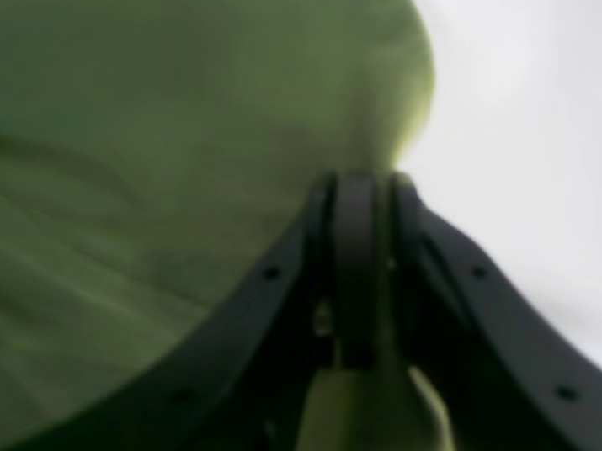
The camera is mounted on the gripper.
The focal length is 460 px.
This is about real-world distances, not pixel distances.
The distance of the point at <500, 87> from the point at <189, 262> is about 14.0 centimetres.
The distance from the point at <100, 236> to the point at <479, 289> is 11.8 centimetres.
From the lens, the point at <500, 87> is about 18.3 centimetres away.
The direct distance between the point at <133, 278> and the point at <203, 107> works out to 5.6 centimetres.
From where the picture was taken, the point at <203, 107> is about 14.5 centimetres away.
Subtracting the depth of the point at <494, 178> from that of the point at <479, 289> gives -11.0 centimetres.
